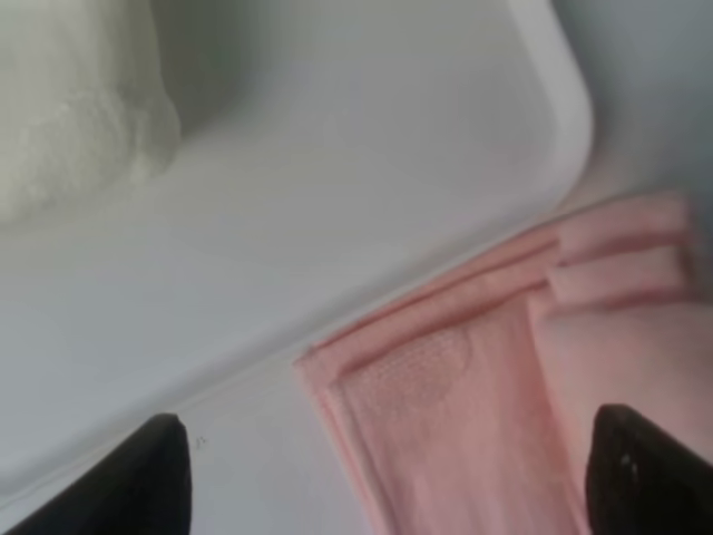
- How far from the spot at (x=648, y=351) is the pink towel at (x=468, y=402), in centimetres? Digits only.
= 6.2
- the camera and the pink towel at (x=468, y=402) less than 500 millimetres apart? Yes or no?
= Yes
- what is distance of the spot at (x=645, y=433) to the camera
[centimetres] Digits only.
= 9.2
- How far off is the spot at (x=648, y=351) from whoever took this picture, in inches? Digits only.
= 9.0
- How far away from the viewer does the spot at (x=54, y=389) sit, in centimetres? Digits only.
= 22.5
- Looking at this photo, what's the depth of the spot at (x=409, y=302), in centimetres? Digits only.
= 23.3
